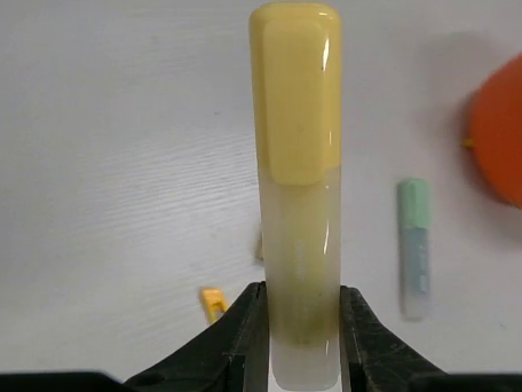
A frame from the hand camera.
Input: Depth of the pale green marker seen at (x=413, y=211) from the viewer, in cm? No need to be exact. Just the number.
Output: 38
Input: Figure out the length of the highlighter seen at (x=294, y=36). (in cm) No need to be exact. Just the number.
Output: 12
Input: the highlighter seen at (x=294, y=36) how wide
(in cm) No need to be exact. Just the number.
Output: 2
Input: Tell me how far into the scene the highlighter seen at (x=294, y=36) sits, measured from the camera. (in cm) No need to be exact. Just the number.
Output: 11
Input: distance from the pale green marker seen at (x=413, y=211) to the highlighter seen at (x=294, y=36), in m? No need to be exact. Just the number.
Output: 0.28
